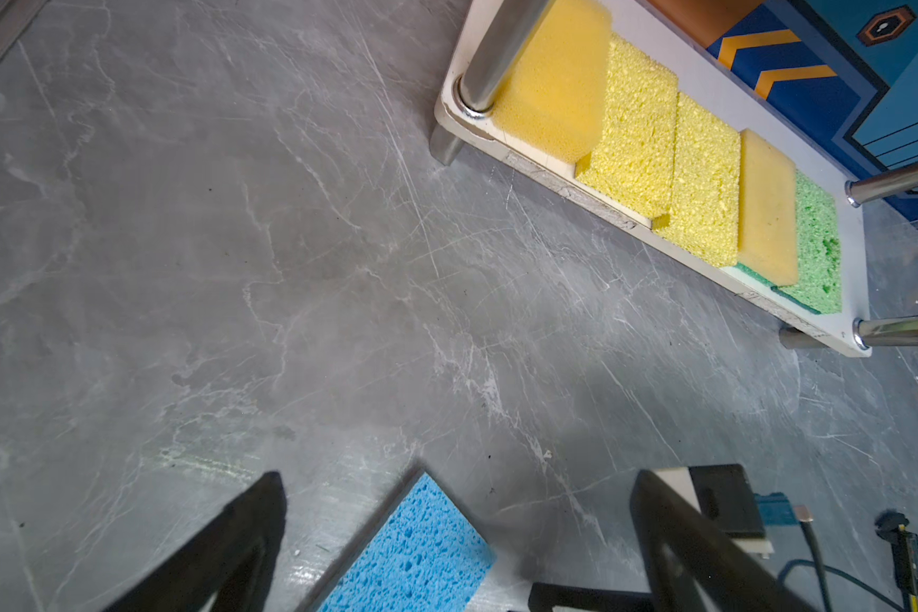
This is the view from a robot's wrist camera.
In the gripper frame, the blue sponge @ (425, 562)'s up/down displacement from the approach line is 15.3 centimeters down.
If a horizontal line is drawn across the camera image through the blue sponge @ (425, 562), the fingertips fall above it.
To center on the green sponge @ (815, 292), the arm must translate right.
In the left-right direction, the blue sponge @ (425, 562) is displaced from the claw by 1.9 centimeters to the left.
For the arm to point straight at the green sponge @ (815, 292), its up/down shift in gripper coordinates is 5.3 centimeters down.
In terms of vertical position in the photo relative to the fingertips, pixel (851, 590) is further down.
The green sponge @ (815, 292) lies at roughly 31.1 centimeters from the camera.
